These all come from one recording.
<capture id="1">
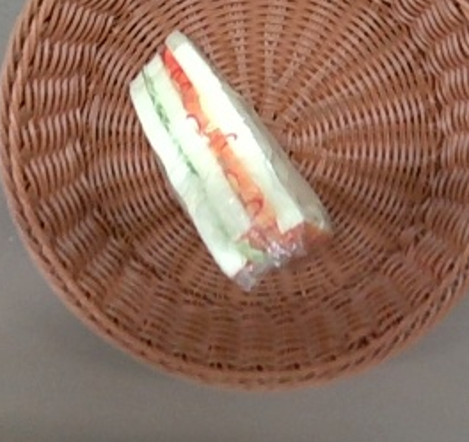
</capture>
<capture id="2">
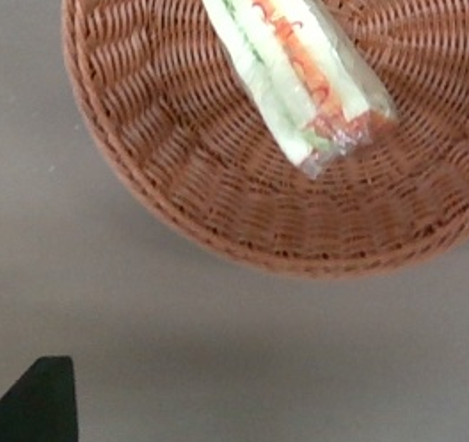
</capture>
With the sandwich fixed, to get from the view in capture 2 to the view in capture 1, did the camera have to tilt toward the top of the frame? yes
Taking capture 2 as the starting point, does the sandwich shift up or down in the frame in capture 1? down
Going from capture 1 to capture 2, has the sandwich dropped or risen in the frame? risen
